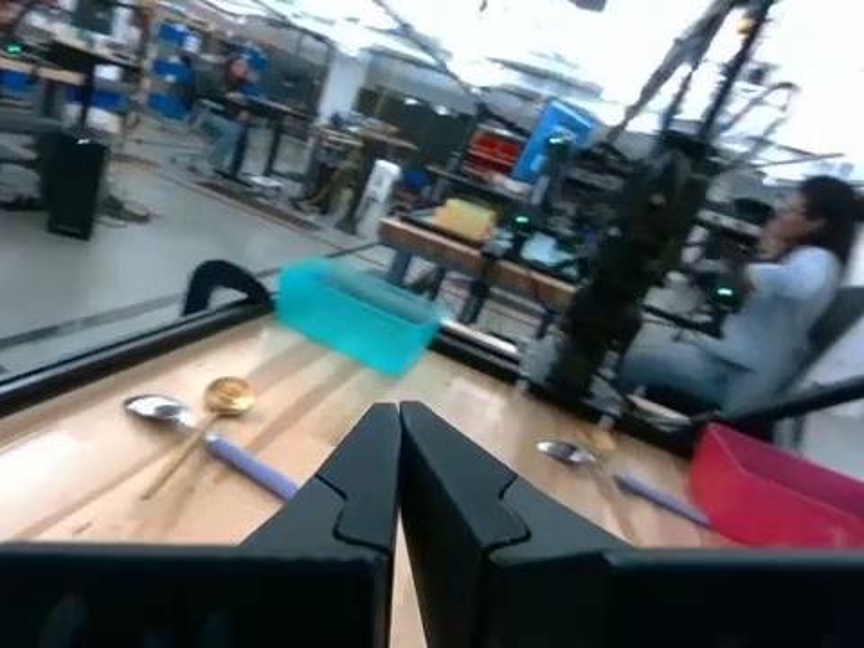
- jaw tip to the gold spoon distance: 0.39 m.
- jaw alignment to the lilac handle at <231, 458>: Left: 0.09 m and down: 0.17 m.
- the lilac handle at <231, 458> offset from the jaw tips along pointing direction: 0.26 m.
